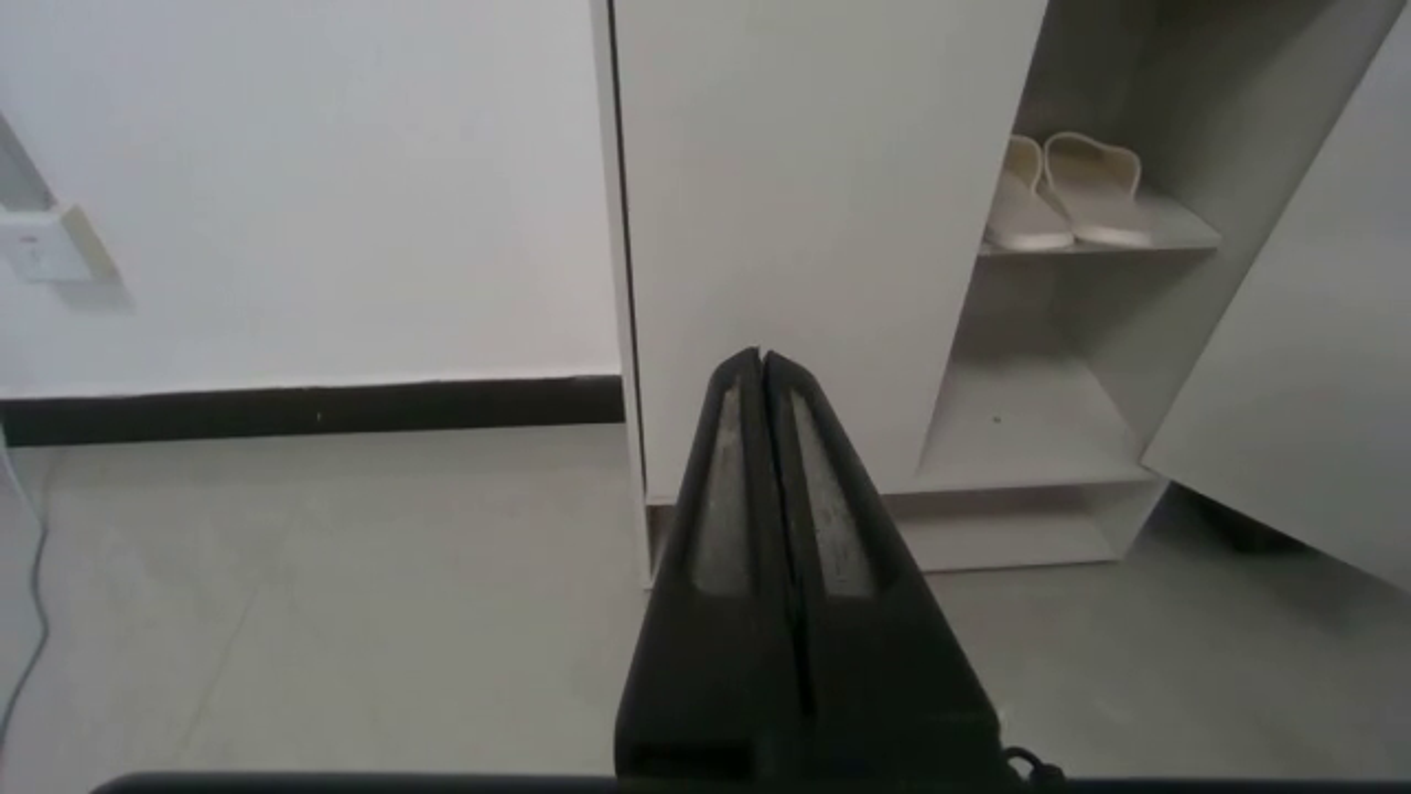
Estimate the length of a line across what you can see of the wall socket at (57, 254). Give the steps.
Real size ≈ 8.1 cm
Edge pixels: (53, 209), (60, 280)
Apparent size = sqrt((60 - 53)^2 + (280 - 209)^2) = 71 px
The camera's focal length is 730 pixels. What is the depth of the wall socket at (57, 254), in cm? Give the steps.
Distance = focal length * real size / apparent size = 730 * 8.1 / 71 = 83.3 cm
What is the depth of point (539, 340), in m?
0.943
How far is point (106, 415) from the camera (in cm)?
96.1
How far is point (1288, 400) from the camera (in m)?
0.643
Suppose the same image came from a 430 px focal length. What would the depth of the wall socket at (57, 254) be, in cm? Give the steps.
Distance = focal length * real size / apparent size = 430 * 8.1 / 71 = 49.1 cm
